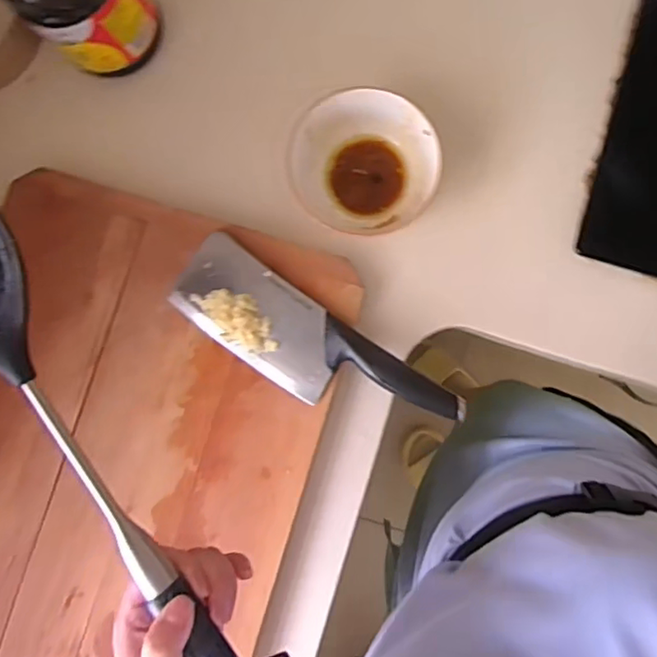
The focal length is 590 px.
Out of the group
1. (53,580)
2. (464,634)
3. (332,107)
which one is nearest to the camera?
(464,634)

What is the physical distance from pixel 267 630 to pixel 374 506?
889 millimetres

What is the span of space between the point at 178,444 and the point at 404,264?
26.6cm

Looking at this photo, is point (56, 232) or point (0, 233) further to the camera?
point (56, 232)

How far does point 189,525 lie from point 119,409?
119 millimetres

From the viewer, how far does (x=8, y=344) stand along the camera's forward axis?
367 mm

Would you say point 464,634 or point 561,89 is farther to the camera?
point 561,89

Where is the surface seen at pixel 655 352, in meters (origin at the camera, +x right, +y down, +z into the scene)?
(0.313, 0.022, 0.539)

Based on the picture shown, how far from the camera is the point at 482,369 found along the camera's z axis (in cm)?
130.6

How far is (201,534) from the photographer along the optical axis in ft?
1.758

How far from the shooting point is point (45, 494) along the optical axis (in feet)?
1.823

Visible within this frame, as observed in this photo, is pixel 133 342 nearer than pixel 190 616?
No

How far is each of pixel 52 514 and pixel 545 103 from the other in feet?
1.993

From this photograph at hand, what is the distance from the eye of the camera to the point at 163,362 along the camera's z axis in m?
0.546

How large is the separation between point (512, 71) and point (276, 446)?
449 millimetres

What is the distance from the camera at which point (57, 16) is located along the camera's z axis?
1.654 ft

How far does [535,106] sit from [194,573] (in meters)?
0.518

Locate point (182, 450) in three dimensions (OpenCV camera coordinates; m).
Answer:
(-0.125, 0.105, 0.543)

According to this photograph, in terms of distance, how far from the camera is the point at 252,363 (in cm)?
53.0

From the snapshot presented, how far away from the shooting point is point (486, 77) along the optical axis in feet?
1.980

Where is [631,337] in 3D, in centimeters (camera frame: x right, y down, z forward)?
(29.3, 0.8, 54.6)

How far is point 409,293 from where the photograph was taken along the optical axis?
1.865ft

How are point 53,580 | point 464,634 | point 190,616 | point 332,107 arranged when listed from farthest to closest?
point 53,580
point 332,107
point 190,616
point 464,634
